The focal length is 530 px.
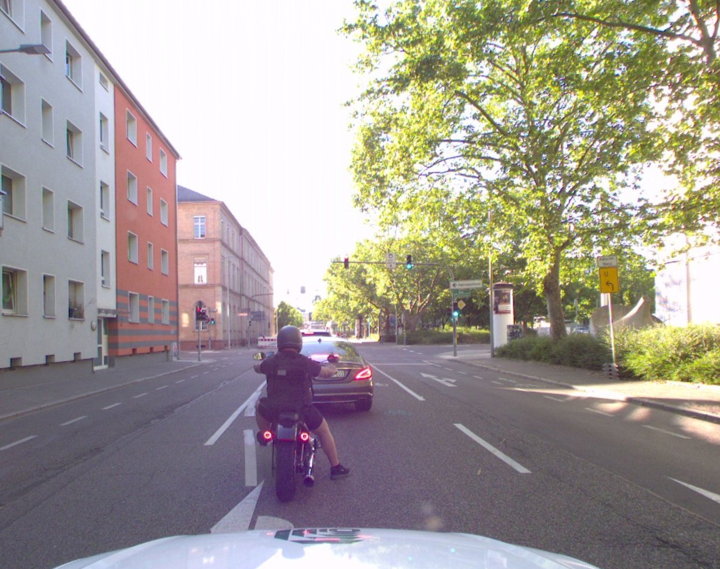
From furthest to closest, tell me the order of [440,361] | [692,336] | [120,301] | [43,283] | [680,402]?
[440,361]
[120,301]
[43,283]
[692,336]
[680,402]

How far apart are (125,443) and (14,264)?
9.69 m

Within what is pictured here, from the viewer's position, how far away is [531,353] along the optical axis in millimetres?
22433

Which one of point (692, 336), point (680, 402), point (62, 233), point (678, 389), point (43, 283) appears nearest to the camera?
point (680, 402)

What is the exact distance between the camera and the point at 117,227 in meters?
21.8

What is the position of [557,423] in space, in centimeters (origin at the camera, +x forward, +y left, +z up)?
(874, -315, -226)

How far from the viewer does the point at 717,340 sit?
1399 cm

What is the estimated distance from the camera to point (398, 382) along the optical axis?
50.9 feet

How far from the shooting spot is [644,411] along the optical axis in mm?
10367

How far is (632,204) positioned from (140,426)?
20349mm

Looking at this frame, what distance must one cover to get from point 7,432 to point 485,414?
8279mm

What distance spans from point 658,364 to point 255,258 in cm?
6320

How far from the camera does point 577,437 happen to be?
7.65m

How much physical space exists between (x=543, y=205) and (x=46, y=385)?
17.4 meters

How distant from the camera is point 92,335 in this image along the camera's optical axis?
18728mm

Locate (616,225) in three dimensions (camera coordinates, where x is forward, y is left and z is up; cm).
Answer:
(2152, -968, 215)

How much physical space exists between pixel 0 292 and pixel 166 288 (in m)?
15.3

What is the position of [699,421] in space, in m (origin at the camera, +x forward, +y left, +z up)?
(9.28, -5.64, -2.31)

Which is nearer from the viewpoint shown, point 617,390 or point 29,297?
point 617,390

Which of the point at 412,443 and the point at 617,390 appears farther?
the point at 617,390

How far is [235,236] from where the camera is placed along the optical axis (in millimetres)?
57261

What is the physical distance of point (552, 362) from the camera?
2055 centimetres

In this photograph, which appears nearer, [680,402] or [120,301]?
[680,402]
